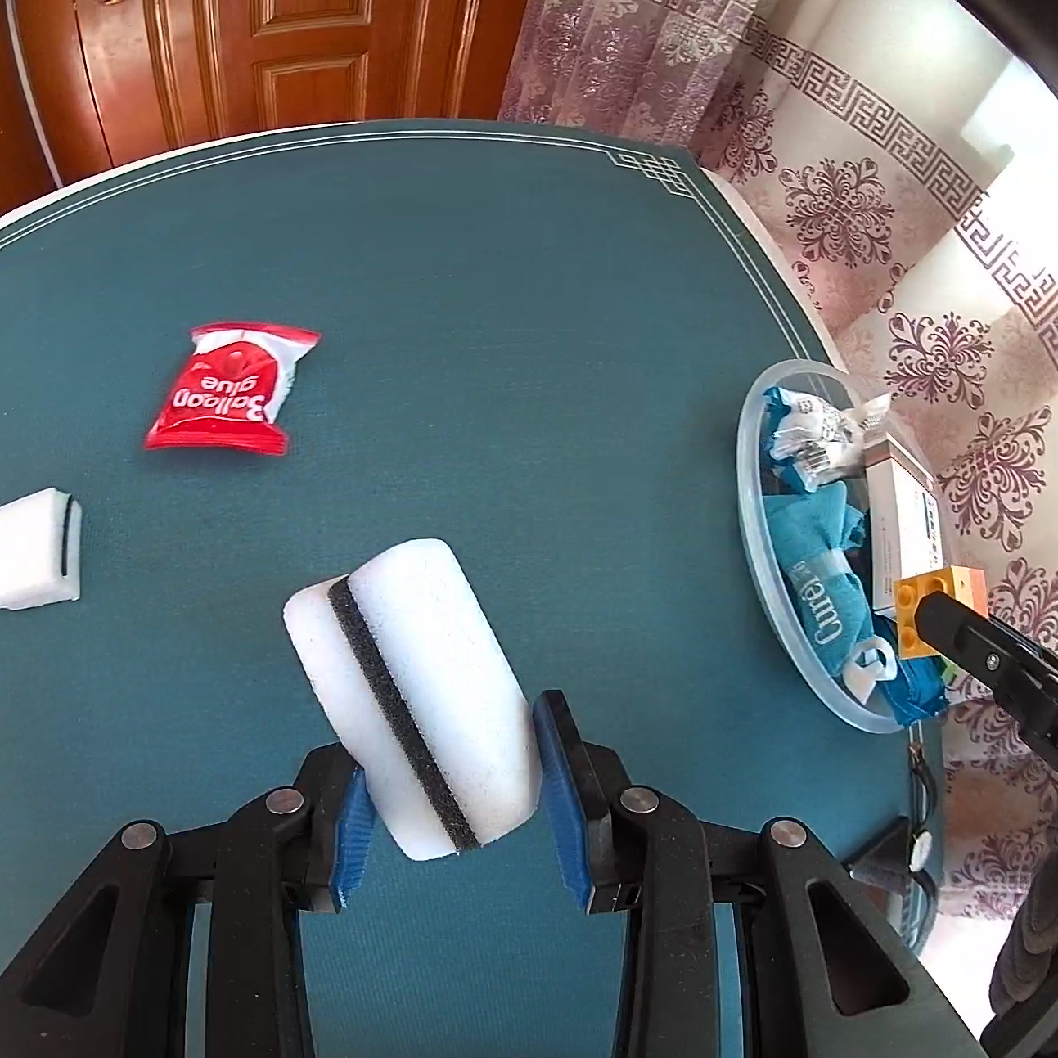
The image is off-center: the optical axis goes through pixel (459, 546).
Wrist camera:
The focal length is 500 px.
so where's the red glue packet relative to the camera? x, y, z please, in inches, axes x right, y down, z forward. (-4.1, -2.9, 7.4)
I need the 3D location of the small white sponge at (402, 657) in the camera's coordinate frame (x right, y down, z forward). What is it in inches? (-0.5, 0.7, 3.9)
